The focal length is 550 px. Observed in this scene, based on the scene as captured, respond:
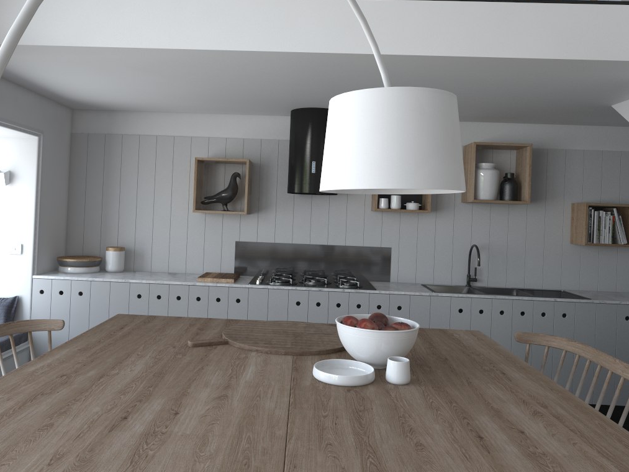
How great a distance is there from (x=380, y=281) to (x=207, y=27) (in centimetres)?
272

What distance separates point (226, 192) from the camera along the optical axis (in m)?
4.52

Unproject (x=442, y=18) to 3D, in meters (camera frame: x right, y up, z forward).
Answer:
(0.66, 1.12, 2.82)

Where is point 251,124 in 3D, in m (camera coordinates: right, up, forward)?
(-0.55, 0.97, 4.71)

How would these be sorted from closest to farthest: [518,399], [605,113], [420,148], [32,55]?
1. [420,148]
2. [518,399]
3. [32,55]
4. [605,113]

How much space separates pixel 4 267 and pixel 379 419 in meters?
3.67

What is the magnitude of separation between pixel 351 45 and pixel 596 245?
2902 millimetres

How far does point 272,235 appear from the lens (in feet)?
15.6

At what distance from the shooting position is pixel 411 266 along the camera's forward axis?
478 centimetres

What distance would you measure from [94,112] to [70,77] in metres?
1.25

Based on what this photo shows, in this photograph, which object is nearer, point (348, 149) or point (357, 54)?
point (348, 149)

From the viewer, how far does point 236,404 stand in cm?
162

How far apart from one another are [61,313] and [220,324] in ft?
6.88

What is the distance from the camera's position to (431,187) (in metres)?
1.54

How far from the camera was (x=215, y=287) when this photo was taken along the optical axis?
4.19 meters

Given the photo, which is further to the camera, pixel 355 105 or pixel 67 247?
pixel 67 247

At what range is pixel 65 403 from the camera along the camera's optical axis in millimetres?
1545

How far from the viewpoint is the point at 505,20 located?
9.26 ft

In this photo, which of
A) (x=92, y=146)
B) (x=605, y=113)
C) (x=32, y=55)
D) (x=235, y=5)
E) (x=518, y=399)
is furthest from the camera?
(x=92, y=146)

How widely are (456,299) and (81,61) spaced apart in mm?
3063

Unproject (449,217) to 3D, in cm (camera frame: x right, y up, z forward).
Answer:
(115, 17, 477)

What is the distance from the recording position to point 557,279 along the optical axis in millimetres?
4803

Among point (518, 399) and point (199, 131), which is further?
point (199, 131)
